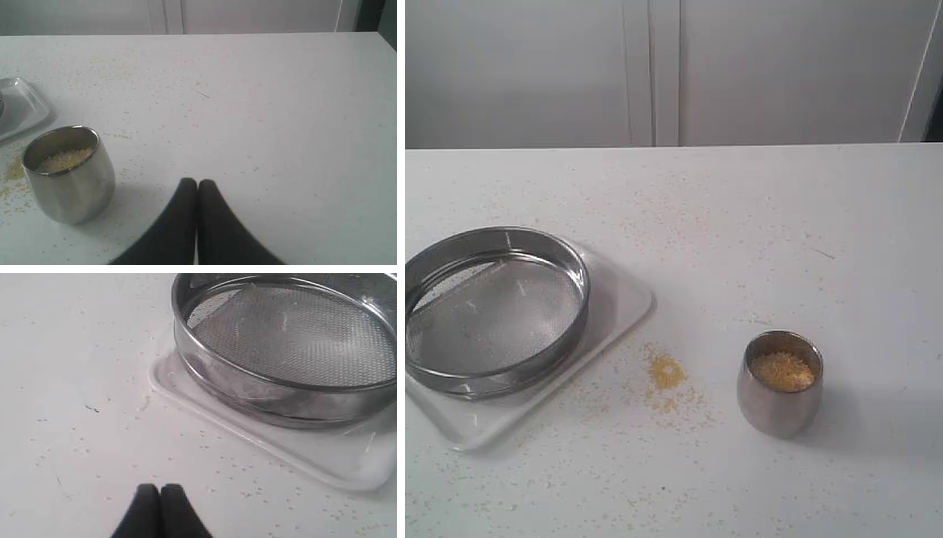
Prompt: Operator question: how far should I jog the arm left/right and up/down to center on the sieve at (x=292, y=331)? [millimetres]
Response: 127 mm to the right and 6 mm up

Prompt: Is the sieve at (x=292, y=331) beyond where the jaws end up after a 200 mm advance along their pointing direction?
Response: Yes

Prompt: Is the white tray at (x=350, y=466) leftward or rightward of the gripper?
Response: Right

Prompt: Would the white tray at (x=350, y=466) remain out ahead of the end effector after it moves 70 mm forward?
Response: Yes

